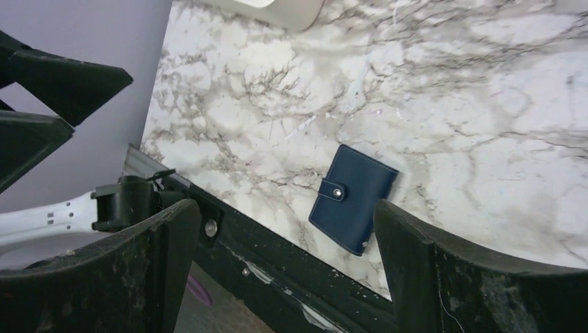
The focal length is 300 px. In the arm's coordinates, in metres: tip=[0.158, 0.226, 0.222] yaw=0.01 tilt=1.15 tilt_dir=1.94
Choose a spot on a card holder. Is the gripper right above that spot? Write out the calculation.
Card holder: pixel (356, 184)
Going straight down, the gripper lands at: (415, 209)
Error right in the image ≈ -0.057 m
Error up in the image ≈ 0.029 m
Image right, in the arm's axes = (cos(yaw), sin(yaw)) = (cos(0.01), sin(0.01)) = (1.000, 0.010)
Image up, in the arm's axes = (-sin(yaw), cos(yaw)) = (-0.010, 1.000)
Move = error right × image right + error up × image up = -0.057 × (1.000, 0.010) + 0.029 × (-0.010, 1.000) = (-0.057, 0.028) m
Target = tip + move = (0.158, 0.226) + (-0.057, 0.028) = (0.101, 0.254) m
Length of the move = √((-0.057)² + 0.028²) = 0.064 m
Lined up (within 0.02 m)? 0.064 ≥ 0.02, so no
